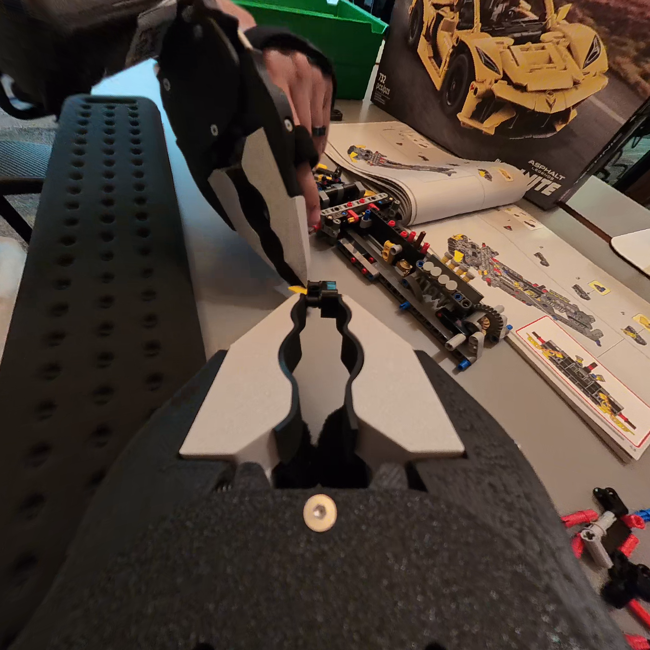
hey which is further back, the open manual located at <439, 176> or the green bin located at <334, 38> The green bin
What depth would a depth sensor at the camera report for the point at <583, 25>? Roughly 0.290 metres
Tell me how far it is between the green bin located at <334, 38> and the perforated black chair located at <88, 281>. Roughly 0.523 metres
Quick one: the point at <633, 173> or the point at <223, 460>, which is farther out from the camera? The point at <633, 173>
